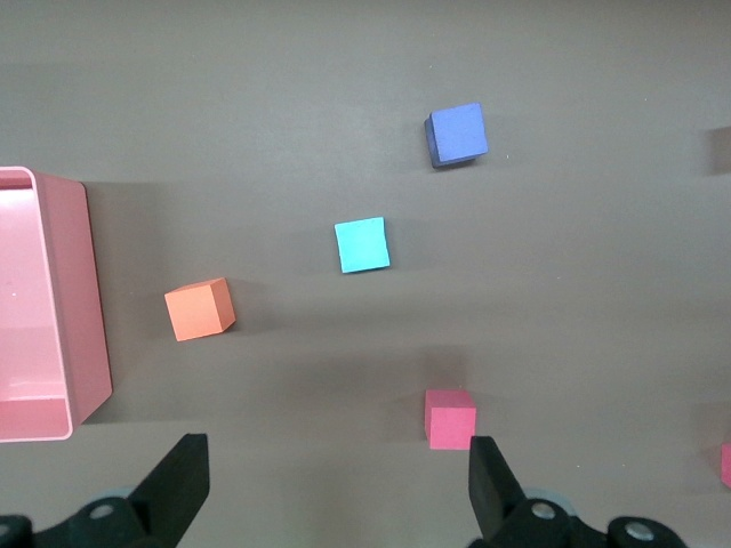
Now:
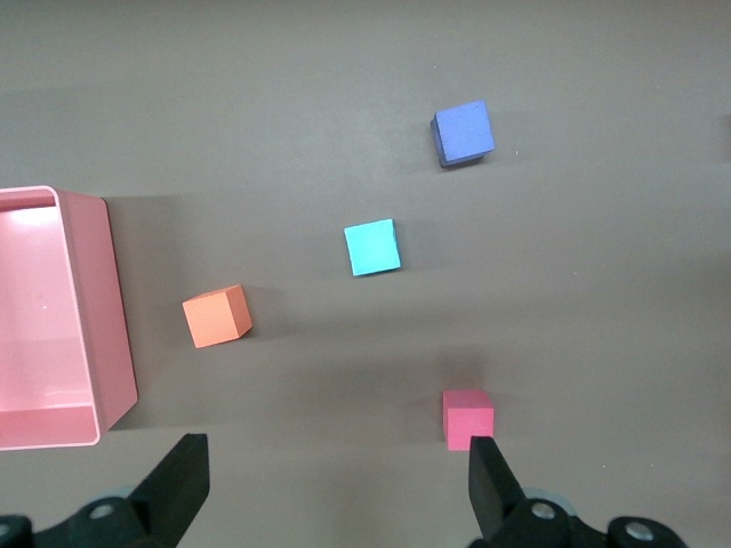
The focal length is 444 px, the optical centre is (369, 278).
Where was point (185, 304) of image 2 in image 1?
[167, 295]
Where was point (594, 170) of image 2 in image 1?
[581, 178]
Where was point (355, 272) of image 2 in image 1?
[344, 269]
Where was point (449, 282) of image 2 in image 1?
[436, 282]
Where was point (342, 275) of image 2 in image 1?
[330, 271]
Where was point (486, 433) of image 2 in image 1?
[471, 432]
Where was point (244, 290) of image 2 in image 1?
[229, 283]
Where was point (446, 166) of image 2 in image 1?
[438, 166]
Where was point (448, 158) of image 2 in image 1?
[442, 158]
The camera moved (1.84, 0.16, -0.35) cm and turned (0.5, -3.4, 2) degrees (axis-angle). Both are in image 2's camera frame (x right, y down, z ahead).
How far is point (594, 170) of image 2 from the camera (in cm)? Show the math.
Same point in image 1: (581, 178)
Lens distortion: small
Without the rotation = (581, 178) rotated by (-0.5, 3.4, -2) degrees = (610, 171)
Shift in x = 610 - 594 = 16 px
Pixels from centre = 610 - 369 = 241 px
Depth = (focal length * move right - pixels from centre * move ahead) / shift = (444 * 1.84 - 241 * (-0.35)) / 16 = (816.96 - (-84.35)) / 16 = 901.31 / 16 = 56.3 cm
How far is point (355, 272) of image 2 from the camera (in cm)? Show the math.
Same point in image 1: (344, 269)
Lens distortion: small
Without the rotation = (344, 269) rotated by (-0.5, 3.4, -2) degrees = (370, 273)
Shift in x = 370 - 355 = 15 px
Pixels from centre = 370 - 369 = 1 px
Depth = (focal length * move right - pixels from centre * move ahead) / shift = (444 * 1.84 - 1 * (-0.35)) / 15 = (816.96 - (-0.35)) / 15 = 817.31 / 15 = 54.5 cm
